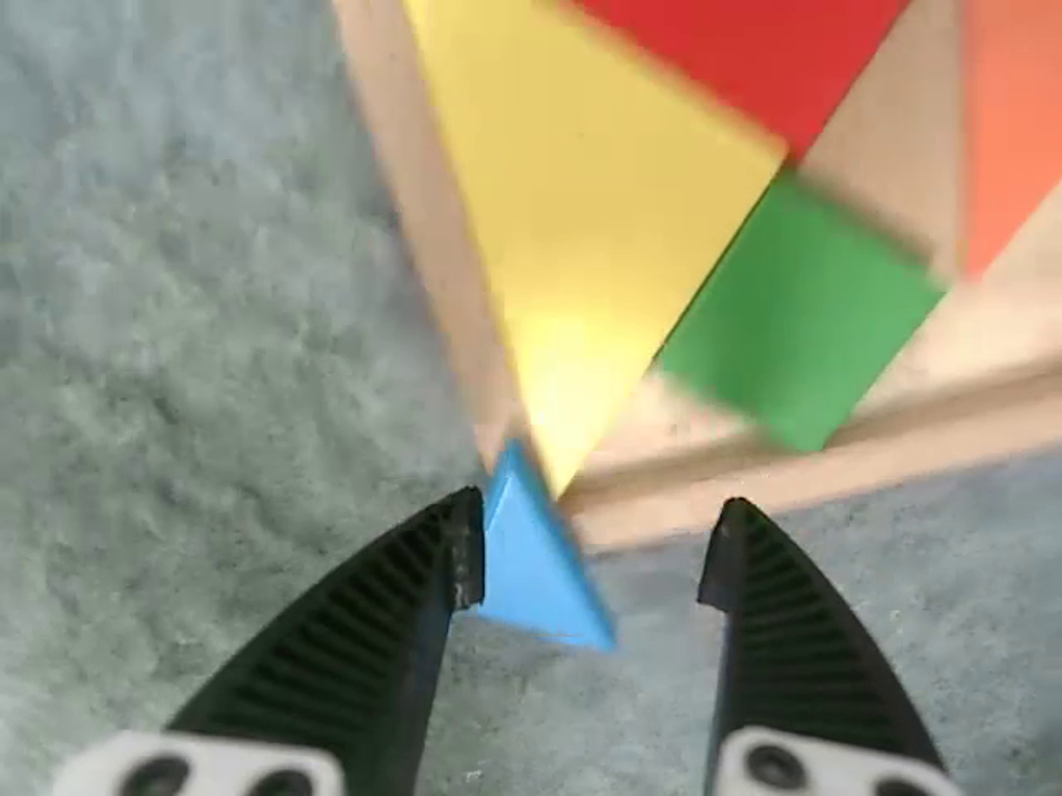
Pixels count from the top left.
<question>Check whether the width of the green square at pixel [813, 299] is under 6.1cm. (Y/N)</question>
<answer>Y</answer>
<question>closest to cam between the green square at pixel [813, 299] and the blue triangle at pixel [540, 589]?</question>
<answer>The green square</answer>
